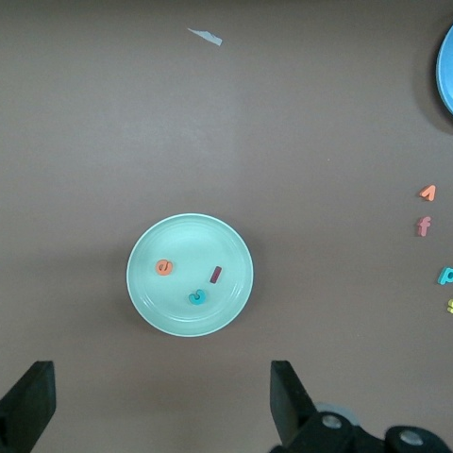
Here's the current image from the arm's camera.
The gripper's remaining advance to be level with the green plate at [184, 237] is 42 cm.
